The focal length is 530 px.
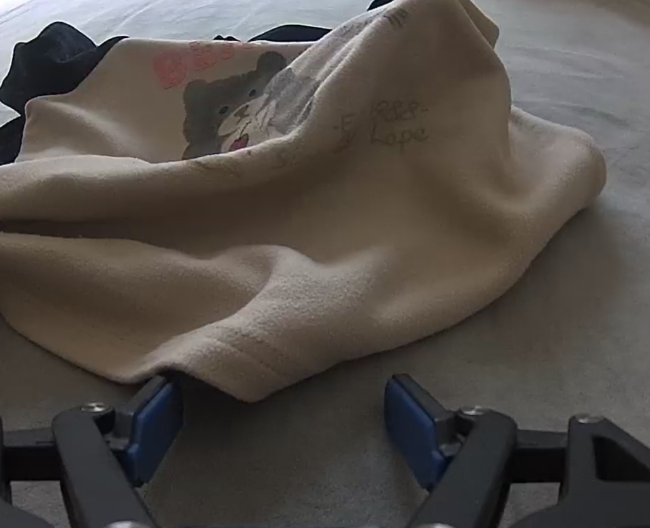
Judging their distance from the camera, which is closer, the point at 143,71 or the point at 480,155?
the point at 480,155

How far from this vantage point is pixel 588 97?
332 millimetres

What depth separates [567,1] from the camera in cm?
55.0

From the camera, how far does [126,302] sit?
15.7 centimetres

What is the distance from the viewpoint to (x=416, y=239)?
0.202m

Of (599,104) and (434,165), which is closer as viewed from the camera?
(434,165)

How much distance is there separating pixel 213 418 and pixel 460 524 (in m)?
0.113

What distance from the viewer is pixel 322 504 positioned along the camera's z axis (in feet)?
0.453

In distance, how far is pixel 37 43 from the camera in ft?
0.951

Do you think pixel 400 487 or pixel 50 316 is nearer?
pixel 400 487

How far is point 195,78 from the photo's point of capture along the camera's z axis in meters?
0.301

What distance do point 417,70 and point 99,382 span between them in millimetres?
187

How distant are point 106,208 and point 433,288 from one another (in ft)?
0.391

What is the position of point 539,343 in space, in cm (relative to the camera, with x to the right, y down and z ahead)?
(7.8, 2.9, 17.9)

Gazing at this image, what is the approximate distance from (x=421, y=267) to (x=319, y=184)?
0.159ft

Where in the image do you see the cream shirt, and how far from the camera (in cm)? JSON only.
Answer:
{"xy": [250, 213], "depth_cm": 18.3}

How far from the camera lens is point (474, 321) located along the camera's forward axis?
0.188m

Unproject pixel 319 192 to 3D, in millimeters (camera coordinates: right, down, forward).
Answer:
(-2, -26, 189)
